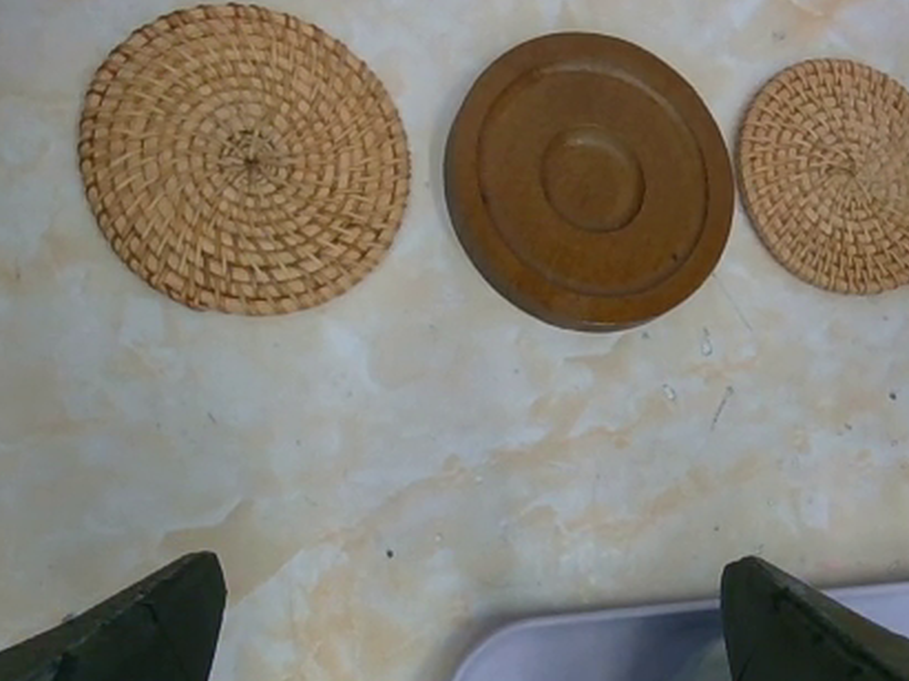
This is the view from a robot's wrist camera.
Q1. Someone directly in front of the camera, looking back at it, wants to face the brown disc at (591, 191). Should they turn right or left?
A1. Left.

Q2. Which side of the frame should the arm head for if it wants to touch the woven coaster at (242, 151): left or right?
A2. Left.

